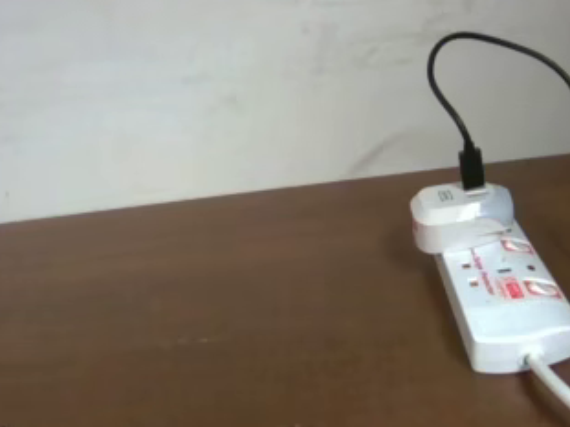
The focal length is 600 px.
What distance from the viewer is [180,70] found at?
1.927 feet

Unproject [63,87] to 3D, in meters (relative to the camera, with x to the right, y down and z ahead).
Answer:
(-0.219, -0.124, 0.599)

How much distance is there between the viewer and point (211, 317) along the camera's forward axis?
17.36 inches

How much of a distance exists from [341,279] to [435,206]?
0.09 m

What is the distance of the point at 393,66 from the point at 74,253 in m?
0.35

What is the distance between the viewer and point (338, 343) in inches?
15.43

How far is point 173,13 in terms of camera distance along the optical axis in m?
0.57

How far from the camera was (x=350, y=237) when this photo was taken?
0.52m

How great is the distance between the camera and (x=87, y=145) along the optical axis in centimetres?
62.2

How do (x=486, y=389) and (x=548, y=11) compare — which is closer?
(x=486, y=389)

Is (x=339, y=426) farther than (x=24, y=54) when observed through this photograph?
No

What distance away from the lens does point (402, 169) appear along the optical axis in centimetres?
62.0

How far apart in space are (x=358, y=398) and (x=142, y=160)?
14.93 inches

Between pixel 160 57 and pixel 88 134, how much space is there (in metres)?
0.11

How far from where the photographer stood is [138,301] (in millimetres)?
476

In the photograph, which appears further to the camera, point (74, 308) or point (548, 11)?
point (548, 11)

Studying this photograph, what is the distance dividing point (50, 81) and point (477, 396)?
0.49 meters

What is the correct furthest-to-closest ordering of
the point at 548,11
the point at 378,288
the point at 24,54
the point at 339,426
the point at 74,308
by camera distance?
1. the point at 24,54
2. the point at 548,11
3. the point at 74,308
4. the point at 378,288
5. the point at 339,426

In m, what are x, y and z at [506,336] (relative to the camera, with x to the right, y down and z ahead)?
(0.127, 0.071, 0.336)

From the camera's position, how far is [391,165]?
619 mm

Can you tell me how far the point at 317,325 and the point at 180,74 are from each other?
30.3 cm

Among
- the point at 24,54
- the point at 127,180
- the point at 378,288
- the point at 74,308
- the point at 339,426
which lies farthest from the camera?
the point at 127,180

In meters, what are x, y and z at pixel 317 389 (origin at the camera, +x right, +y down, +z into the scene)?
(0.020, 0.107, 0.355)
